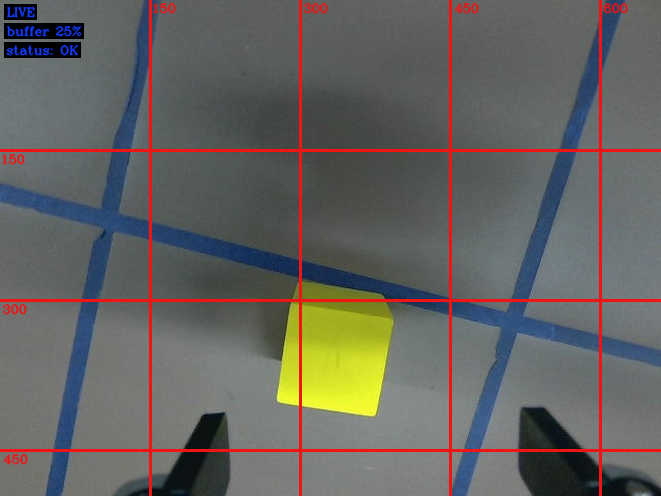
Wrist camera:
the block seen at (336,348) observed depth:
20.9 cm
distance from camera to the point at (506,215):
26.0 cm
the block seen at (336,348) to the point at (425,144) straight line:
11.9 cm
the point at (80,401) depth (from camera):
26.5 cm
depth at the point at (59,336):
26.0 cm
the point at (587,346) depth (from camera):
27.1 cm
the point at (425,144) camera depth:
25.4 cm
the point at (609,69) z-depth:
25.2 cm
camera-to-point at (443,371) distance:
27.0 cm
